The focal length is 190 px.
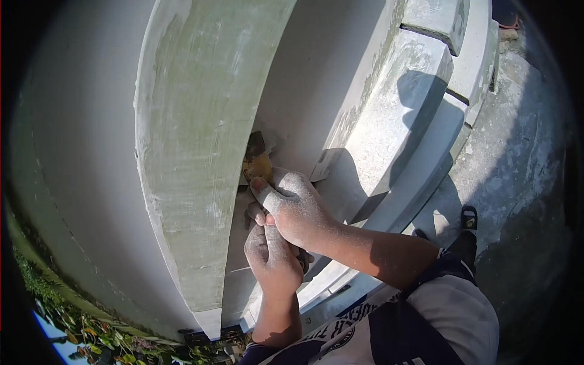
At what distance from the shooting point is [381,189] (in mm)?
280

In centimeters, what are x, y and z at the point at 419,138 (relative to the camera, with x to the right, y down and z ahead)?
(20.4, -7.2, 24.2)

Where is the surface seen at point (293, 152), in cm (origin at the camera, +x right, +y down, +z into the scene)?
(0.2, -4.4, 26.0)

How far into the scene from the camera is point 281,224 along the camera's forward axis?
18.4 centimetres

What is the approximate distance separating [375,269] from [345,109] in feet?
0.757

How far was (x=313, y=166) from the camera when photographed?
0.986 ft

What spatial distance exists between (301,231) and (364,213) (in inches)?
6.68

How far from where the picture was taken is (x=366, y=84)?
0.234m

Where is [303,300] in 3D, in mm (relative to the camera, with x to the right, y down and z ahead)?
(59, 622, 858)

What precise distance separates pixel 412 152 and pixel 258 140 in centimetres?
23.8

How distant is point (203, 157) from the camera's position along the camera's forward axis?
0.112 metres

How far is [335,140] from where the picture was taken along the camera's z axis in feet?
0.933

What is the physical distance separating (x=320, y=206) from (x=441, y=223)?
3.903ft

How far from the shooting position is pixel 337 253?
0.668 ft

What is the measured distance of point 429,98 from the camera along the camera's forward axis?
0.183 metres

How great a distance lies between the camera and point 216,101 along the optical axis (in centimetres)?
9.4

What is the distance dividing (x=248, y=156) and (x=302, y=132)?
0.080 meters

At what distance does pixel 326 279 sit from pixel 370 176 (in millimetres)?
605
